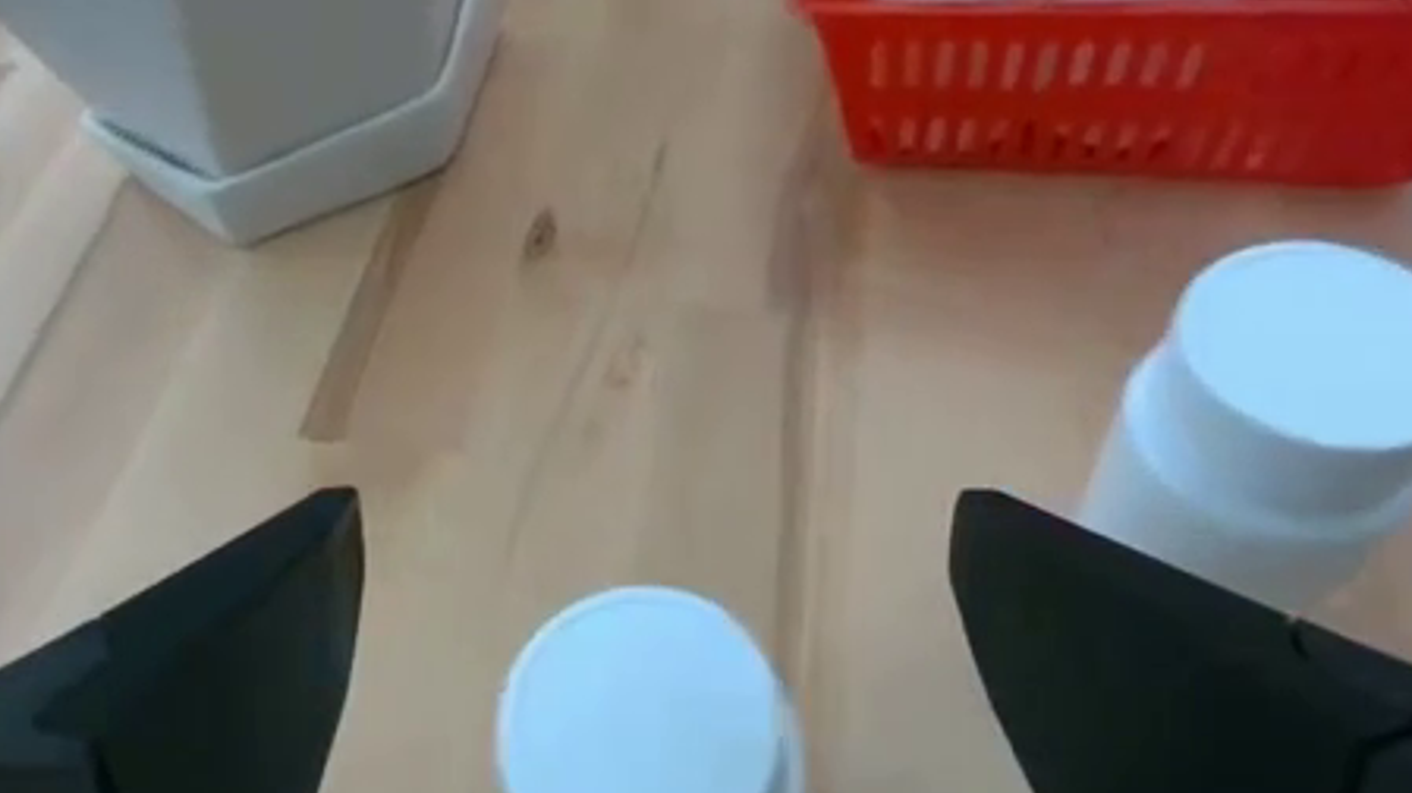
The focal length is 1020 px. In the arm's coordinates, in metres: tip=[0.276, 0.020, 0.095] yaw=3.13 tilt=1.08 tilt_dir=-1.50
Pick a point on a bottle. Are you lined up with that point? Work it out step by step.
Bottle: pixel (646, 722)
Where the gripper would land if lowered vertically: (692, 698)
Offset right in the picture ≈ -0.006 m
Offset up in the picture ≈ -0.003 m
Picture right, in the arm's axes = (cos(yaw), sin(yaw)) = (cos(3.13), sin(3.13)) = (-1.000, 0.012)
Picture up, in the arm's axes = (-sin(yaw), cos(yaw)) = (-0.012, -1.000)
Move = offset right × picture right + offset up × picture up = -0.006 × (-1.000, 0.012) + (-0.003) × (-0.012, -1.000) = (0.006, 0.003) m
Target = tip + move = (0.276, 0.020) + (0.006, 0.003) = (0.282, 0.023) m
Length of the move = √(0.006² + 0.003²) = 0.007 m
Lined up (within 0.02 m)? 0.007 < 0.02, so yes
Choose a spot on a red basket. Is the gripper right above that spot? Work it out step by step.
Red basket: pixel (1309, 83)
Where the gripper would land if lowered vertically: (692, 698)
Offset right in the picture ≈ 0.160 m
Offset up in the picture ≈ 0.155 m
Picture right, in the arm's axes = (cos(yaw), sin(yaw)) = (cos(3.13), sin(3.13)) = (-1.000, 0.012)
Picture up, in the arm's axes = (-sin(yaw), cos(yaw)) = (-0.012, -1.000)
Move = offset right × picture right + offset up × picture up = 0.160 × (-1.000, 0.012) + 0.155 × (-0.012, -1.000) = (-0.162, -0.153) m
Target = tip + move = (0.276, 0.020) + (-0.162, -0.153) = (0.114, -0.133) m
Length of the move = √((-0.162)² + (-0.153)²) = 0.223 m
Lined up (within 0.02 m)? 0.223 ≥ 0.02, so no
